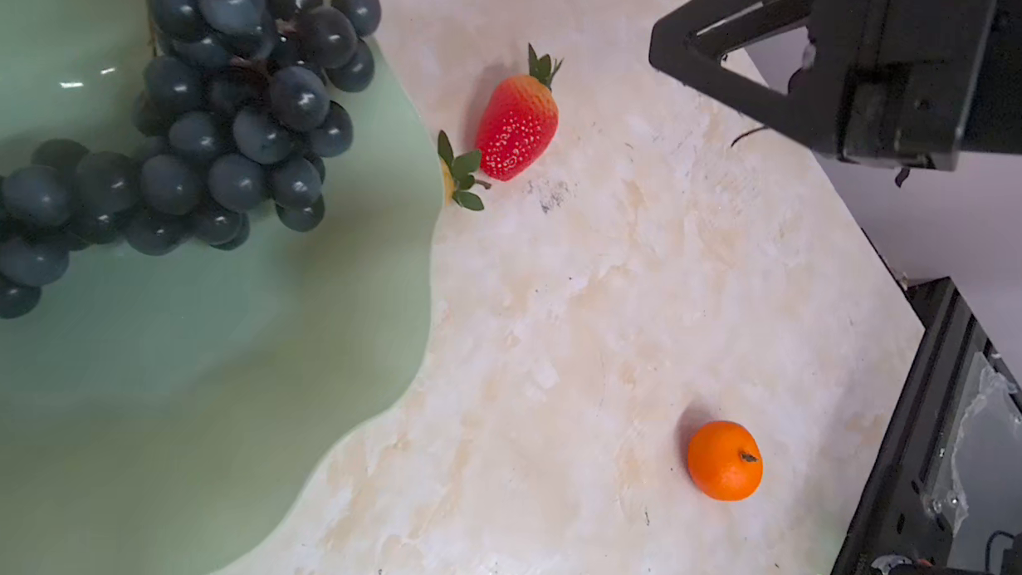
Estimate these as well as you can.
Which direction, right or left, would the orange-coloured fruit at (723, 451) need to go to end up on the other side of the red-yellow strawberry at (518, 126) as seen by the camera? left
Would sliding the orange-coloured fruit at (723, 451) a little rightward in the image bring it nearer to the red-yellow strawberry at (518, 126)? no
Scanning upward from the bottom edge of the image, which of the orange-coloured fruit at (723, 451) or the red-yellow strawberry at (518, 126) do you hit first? the orange-coloured fruit
